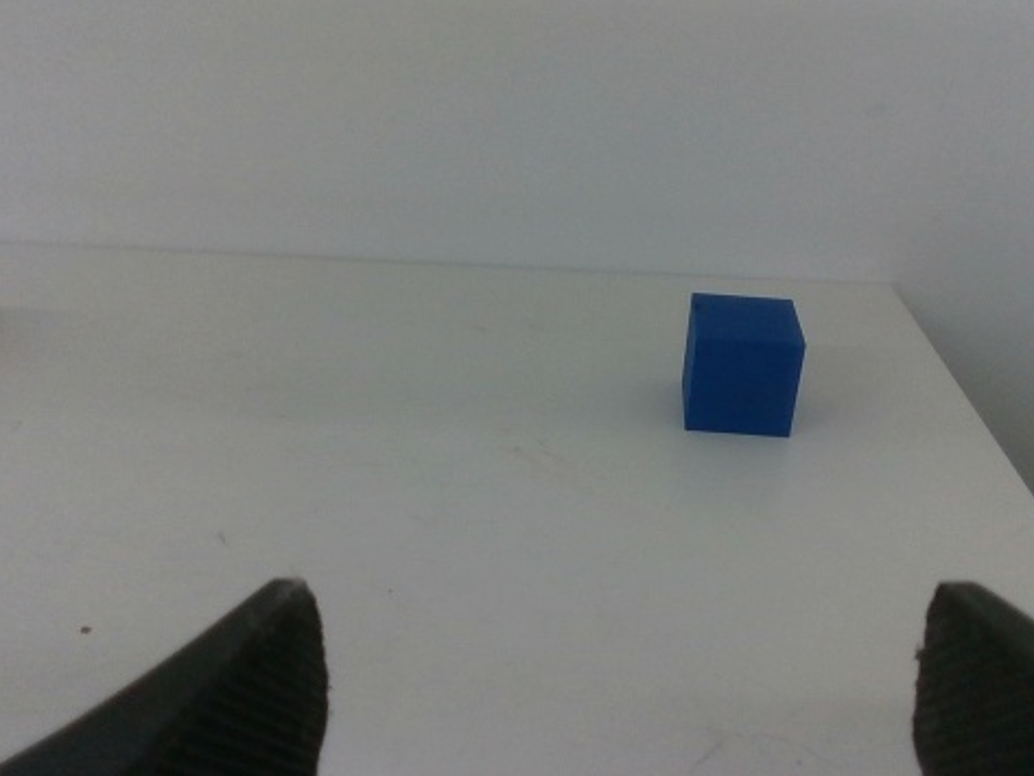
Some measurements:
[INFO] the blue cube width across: 5.2 cm
